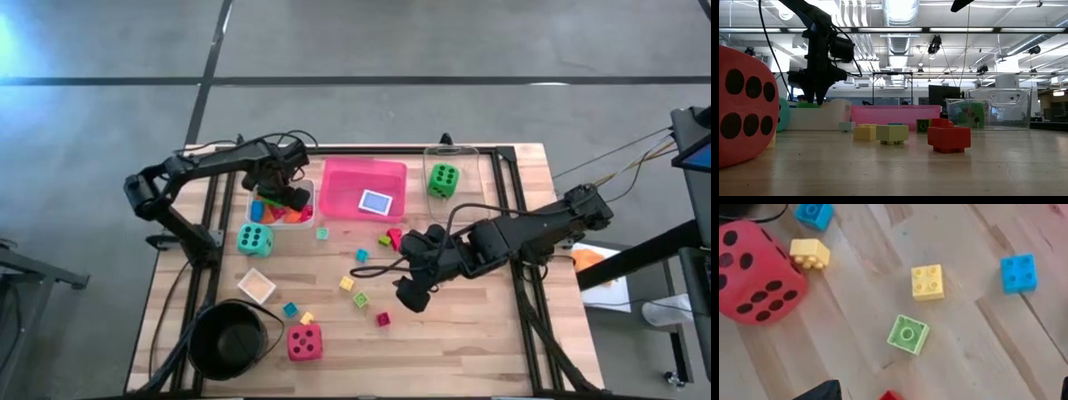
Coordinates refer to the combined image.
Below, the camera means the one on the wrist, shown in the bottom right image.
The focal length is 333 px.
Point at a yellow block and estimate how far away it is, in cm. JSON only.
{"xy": [929, 281], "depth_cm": 34.4}
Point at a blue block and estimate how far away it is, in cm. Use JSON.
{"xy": [1018, 272], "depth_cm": 32.8}
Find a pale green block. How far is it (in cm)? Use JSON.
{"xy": [907, 334], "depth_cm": 34.0}
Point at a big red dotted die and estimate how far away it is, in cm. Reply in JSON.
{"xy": [749, 268], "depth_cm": 31.6}
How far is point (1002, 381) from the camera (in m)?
0.332
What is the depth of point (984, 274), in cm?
35.5
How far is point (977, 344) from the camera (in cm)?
34.3
